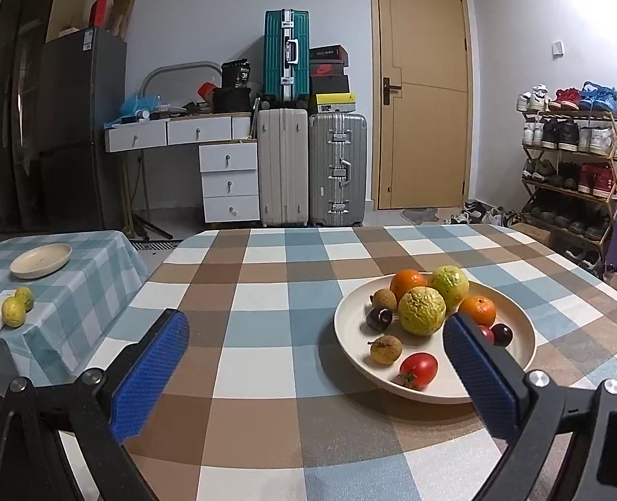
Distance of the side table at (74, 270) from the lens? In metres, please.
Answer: 0.65
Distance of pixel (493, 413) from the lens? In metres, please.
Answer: 0.07
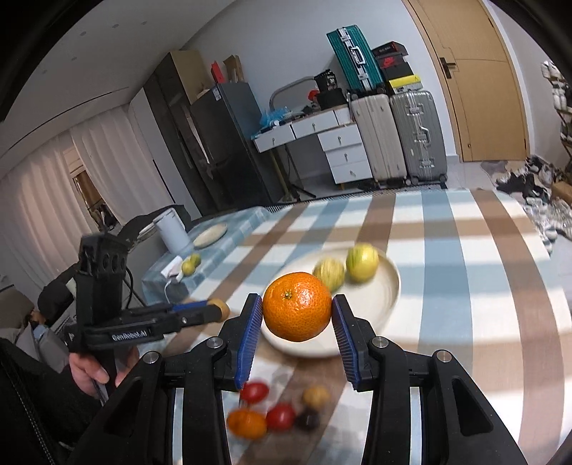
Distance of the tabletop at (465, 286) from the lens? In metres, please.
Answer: 0.24
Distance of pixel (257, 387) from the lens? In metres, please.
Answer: 0.22
